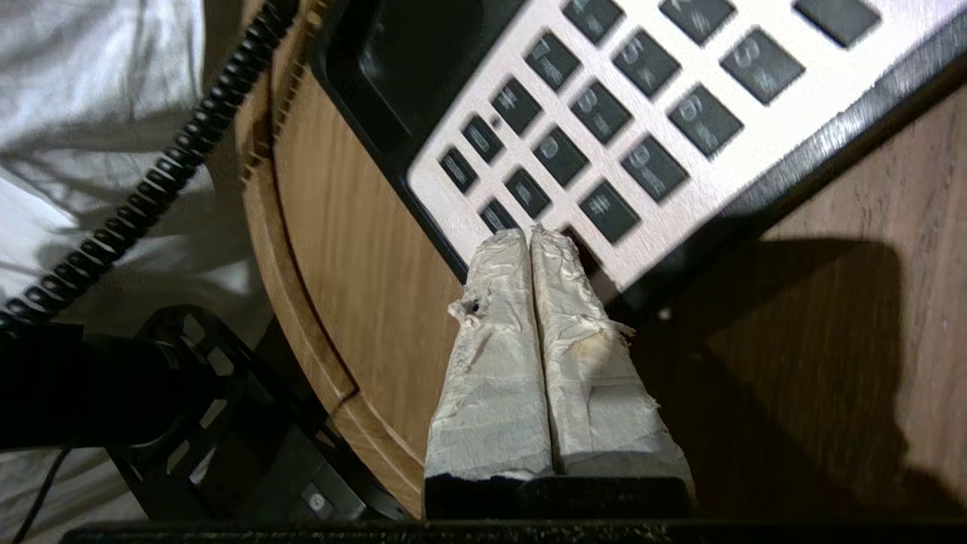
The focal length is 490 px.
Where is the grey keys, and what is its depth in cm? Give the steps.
Position in the image: (596, 114)
Opposite edges: (581, 94), (618, 130)
Size in pixels = √((618 - 581)² + (130 - 94)²) = 52 px
Actual size ≈ 1.4 cm
Depth = focal length × actual size / size in pixels = 490 × 1.4 / 52 = 13.2 cm
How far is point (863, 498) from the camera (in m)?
0.13
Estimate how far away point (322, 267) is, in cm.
23.1
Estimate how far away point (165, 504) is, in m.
0.41
